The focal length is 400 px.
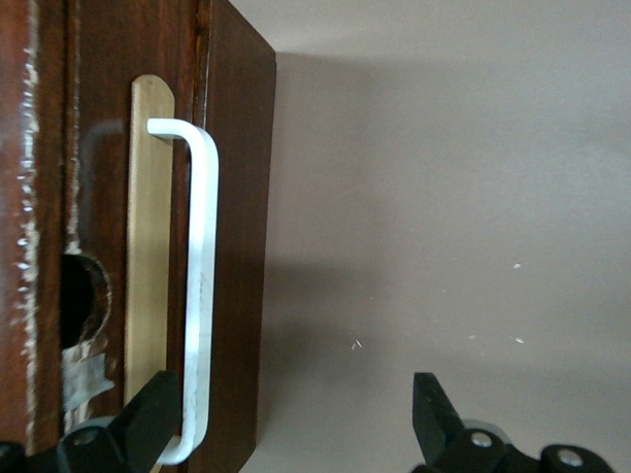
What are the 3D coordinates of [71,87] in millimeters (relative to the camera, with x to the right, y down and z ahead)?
(-92, -56, 151)

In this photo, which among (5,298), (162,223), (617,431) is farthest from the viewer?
(617,431)

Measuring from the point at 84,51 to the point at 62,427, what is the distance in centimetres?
14.9

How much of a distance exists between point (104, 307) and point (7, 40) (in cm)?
10.6

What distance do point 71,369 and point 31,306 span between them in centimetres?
3.4

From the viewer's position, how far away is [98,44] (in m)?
0.160

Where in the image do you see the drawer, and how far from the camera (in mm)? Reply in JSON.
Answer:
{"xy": [143, 270], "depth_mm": 192}

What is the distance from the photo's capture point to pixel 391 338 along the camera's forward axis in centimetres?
31.5

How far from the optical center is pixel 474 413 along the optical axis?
29.8 cm

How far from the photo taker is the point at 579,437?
0.278m

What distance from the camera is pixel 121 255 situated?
180 mm

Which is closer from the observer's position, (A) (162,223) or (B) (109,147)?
(B) (109,147)

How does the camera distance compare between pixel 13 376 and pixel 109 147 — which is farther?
pixel 109 147

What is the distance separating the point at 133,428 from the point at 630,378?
312mm

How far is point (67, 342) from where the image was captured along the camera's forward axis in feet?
0.528

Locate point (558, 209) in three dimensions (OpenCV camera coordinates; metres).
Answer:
(0.171, -0.019, 0.277)

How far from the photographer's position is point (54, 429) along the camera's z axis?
15.5cm

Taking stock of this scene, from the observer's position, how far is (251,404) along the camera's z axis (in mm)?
334
